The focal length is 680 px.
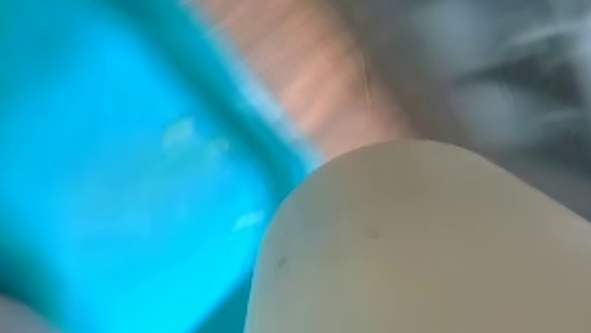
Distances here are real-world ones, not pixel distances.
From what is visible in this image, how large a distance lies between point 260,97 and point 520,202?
133mm

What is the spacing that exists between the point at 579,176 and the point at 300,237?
119 mm

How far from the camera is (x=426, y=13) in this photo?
184 mm

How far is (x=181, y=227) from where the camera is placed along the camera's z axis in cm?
22.8

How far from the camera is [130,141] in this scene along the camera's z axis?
20.5 cm

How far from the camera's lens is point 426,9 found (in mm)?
183

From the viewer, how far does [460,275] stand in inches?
3.15

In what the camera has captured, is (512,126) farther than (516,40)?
Yes

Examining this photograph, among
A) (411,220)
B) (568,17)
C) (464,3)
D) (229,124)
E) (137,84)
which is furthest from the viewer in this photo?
(229,124)

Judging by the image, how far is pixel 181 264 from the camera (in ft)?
0.770

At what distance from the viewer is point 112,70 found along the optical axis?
19.3 centimetres

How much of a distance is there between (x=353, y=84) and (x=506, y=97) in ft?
0.212

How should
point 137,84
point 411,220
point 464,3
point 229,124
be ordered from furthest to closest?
point 229,124
point 137,84
point 464,3
point 411,220

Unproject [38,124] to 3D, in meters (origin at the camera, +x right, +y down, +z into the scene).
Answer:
(-0.072, -0.012, 0.187)

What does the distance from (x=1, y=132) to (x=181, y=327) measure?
10.3 centimetres

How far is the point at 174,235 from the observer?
0.228 meters

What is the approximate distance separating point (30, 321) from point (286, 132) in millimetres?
99

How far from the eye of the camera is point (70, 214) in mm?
203

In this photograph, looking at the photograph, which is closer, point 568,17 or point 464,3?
point 568,17

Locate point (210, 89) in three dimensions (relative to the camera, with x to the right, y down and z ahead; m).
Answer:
(-0.026, -0.023, 0.207)

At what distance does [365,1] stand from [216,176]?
2.90 inches

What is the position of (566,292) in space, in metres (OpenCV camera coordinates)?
(0.028, 0.013, 0.074)

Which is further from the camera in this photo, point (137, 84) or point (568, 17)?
point (137, 84)
